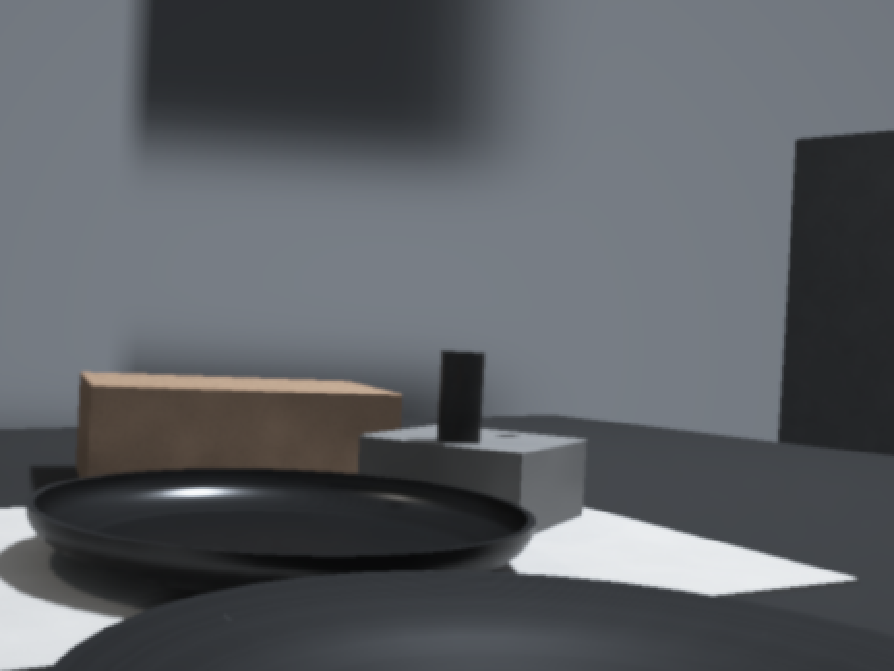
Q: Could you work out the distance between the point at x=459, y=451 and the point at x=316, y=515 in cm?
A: 8.2
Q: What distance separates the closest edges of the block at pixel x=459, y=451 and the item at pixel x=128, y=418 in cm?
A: 2.3
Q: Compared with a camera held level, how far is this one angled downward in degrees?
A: 0
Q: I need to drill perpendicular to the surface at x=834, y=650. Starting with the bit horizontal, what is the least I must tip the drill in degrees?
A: 67
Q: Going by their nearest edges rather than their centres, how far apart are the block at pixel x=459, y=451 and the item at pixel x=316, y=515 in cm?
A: 0.4
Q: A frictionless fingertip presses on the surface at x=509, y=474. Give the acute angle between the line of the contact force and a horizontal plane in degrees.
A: 0
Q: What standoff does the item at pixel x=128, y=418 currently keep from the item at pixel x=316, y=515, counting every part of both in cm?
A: 7.0
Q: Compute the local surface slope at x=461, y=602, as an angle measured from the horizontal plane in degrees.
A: 23
